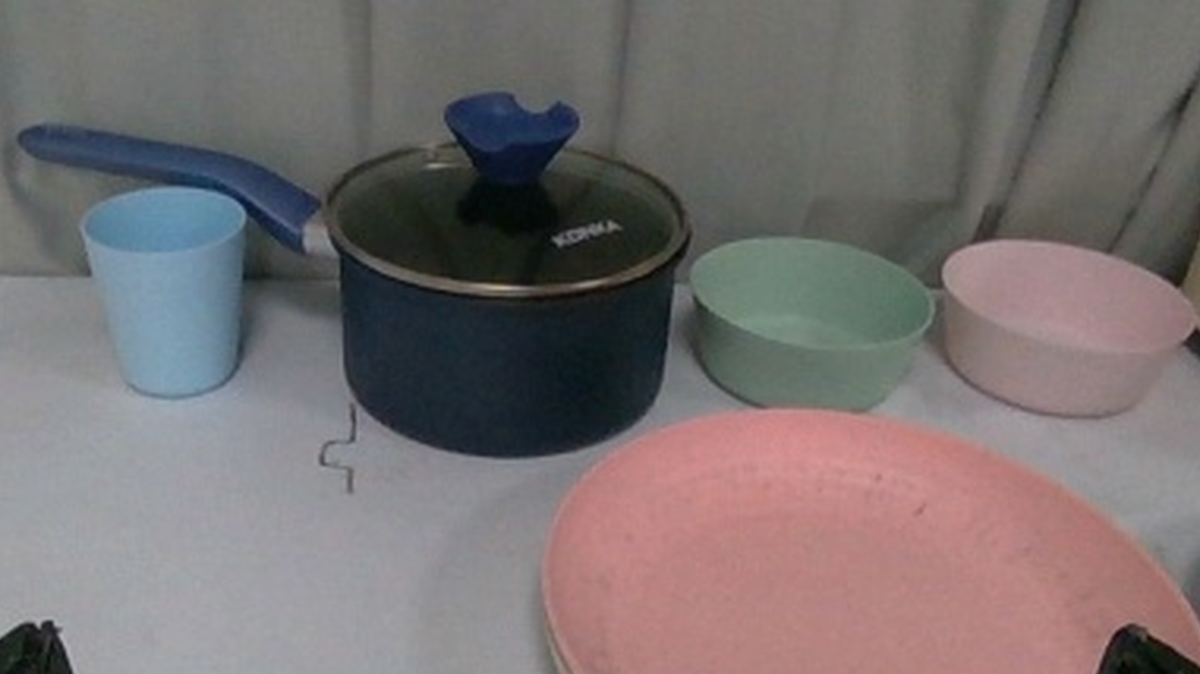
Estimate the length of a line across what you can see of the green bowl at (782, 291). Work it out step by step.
Actual size ≈ 10.9 cm
Edge pixels: (697, 316), (924, 331)
Apparent size = √((924 - 697)² + (331 - 316)²) = 227 px
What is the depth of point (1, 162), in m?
0.657
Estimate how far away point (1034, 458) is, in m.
0.586
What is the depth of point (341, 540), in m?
0.519
